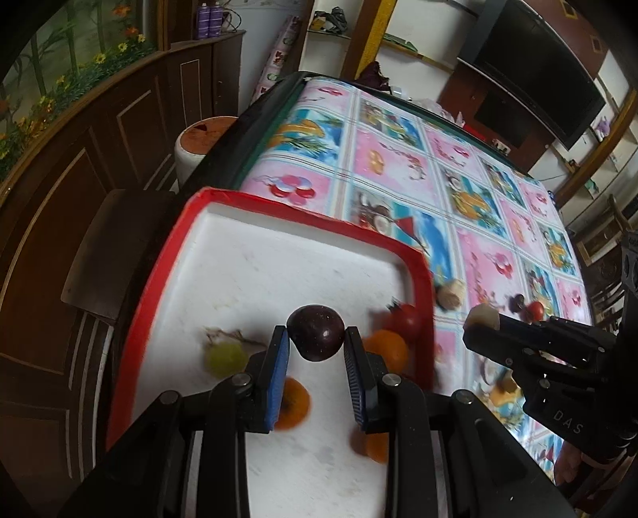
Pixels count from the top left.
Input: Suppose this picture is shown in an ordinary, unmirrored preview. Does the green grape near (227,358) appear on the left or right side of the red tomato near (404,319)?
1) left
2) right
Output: 1)
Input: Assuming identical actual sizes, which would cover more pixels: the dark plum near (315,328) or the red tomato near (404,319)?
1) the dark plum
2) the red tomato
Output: 1)
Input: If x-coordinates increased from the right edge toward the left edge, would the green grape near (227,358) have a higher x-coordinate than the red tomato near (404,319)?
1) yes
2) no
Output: 1)
